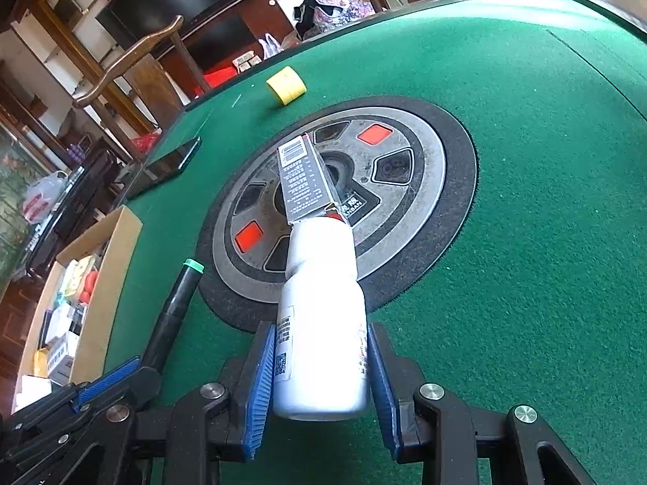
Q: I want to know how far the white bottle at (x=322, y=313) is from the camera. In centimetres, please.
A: 10.5
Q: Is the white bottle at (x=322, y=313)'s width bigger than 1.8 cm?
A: yep
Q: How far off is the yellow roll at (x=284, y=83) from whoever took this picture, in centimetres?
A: 34.1
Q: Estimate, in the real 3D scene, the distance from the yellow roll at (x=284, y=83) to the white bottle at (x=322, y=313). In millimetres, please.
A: 328
